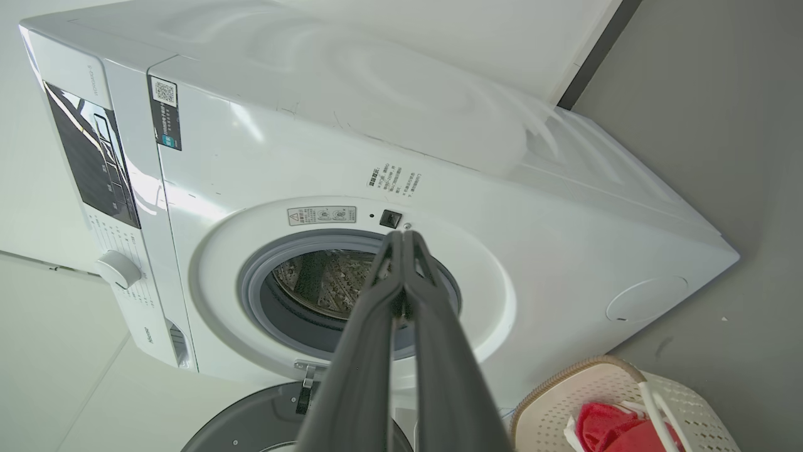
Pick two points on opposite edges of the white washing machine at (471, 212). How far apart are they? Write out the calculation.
Physical size ≈ 83.9 cm
Edges: (74, 177), (719, 234)
Size in pixels = √((719 − 74)² + (234 − 177)²) = 648 px
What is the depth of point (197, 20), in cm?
36.8
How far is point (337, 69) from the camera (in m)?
0.411
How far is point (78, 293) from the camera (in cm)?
113.2
